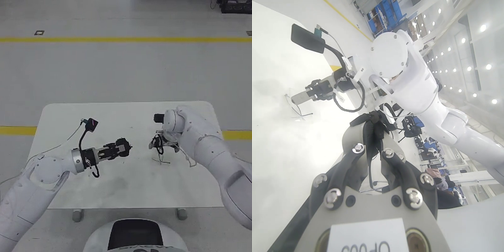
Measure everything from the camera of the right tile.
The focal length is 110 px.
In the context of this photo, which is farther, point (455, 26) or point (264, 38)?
point (455, 26)

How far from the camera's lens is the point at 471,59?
459.1 cm

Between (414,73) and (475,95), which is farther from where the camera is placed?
(475,95)

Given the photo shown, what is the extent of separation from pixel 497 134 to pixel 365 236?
6.835 meters

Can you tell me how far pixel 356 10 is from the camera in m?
3.969

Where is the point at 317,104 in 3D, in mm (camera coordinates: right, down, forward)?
(-251, -88, 437)

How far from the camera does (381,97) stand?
10.934ft

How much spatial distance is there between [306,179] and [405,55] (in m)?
0.416

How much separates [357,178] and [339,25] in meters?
3.463

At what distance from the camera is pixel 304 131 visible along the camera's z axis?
0.359 meters

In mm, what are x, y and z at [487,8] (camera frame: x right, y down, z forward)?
(3607, -3874, 3533)

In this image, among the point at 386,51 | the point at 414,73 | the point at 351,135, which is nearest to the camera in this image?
the point at 351,135

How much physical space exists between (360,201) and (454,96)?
7609 mm

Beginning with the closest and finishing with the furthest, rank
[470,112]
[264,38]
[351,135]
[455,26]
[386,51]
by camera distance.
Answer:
[351,135] → [386,51] → [264,38] → [455,26] → [470,112]

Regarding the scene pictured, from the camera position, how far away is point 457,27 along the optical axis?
15.217ft

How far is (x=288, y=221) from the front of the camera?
10.05 inches

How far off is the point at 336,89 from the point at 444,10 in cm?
713.4

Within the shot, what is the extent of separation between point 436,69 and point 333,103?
7391 mm

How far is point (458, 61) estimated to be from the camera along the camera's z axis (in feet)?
16.997

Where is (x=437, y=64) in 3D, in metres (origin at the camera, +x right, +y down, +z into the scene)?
(3.372, -3.482, 6.080)

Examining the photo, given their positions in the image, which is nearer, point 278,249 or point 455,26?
point 278,249

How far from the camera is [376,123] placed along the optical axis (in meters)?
0.130

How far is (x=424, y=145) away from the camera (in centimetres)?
478.1
